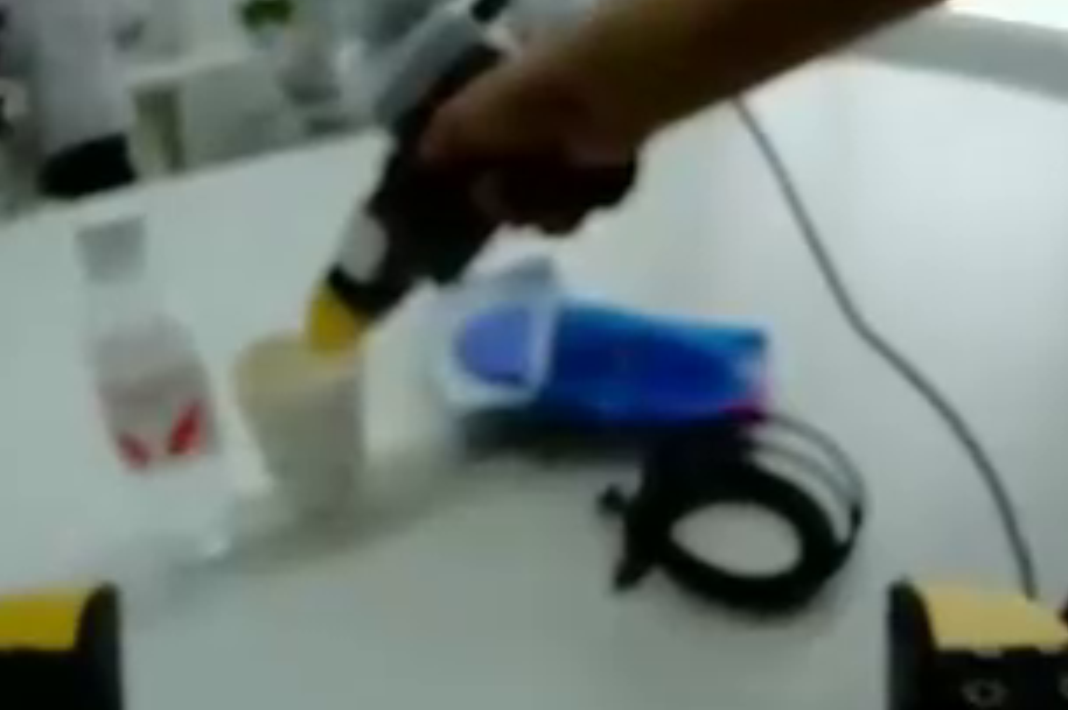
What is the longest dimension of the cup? About 0.094 meters.
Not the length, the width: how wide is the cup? Around 0.056 meters, I'd say.
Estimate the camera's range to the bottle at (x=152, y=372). The camera is 0.299 meters from the bottle at (x=152, y=372).
